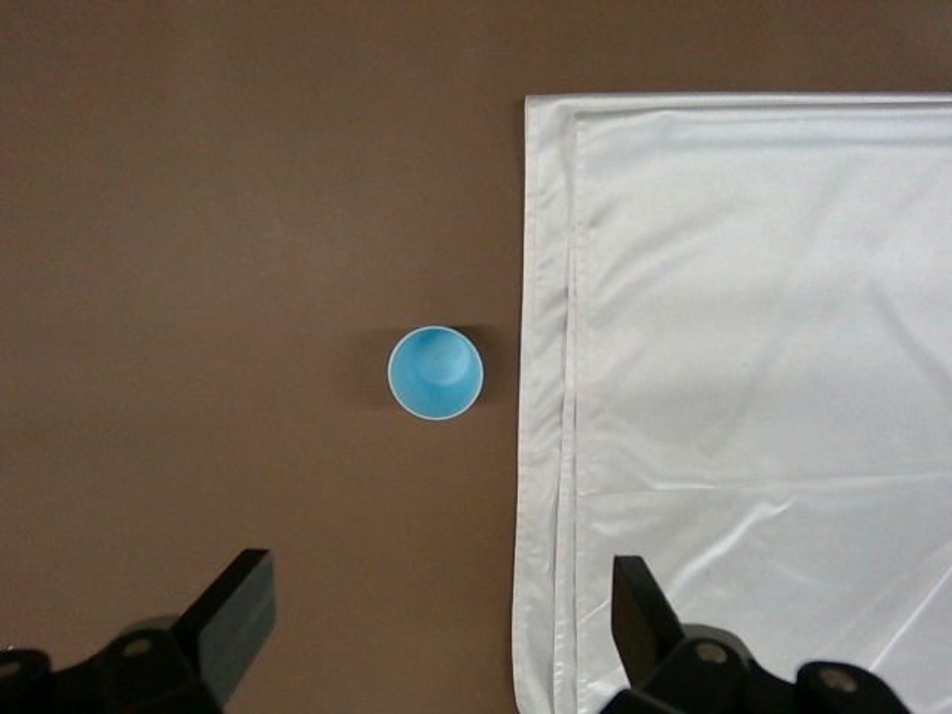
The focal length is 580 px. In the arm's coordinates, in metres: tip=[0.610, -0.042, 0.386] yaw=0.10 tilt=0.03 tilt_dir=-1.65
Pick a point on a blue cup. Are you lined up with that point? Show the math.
Blue cup: pixel (435, 372)
Where the gripper would land: (472, 384)
Offset right in the picture ≈ -0.035 m
Offset up in the picture ≈ 0.009 m
Picture right, in the arm's axes = (cos(yaw), sin(yaw)) = (cos(0.10), sin(0.10)) = (0.995, 0.100)
Picture up, in the arm's axes = (-sin(yaw), cos(yaw)) = (-0.100, 0.995)
Move = offset right × picture right + offset up × picture up = -0.035 × (0.995, 0.100) + 0.009 × (-0.100, 0.995) = (-0.036, 0.005) m
Target = tip + move = (0.610, -0.042) + (-0.036, 0.005) = (0.574, -0.037) m
Distance to move = √((-0.036)² + 0.005²) = 0.036 m
Lined up (within 0.02 m)? 0.036 ≥ 0.02, so no
